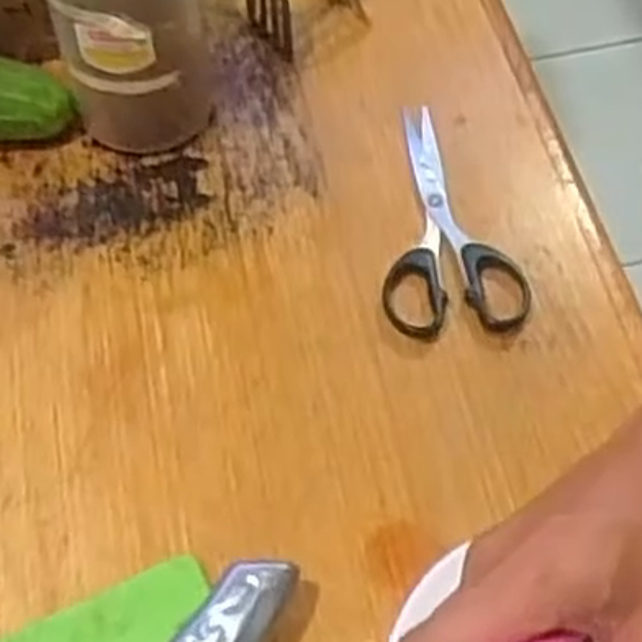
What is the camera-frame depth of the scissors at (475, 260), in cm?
59.5
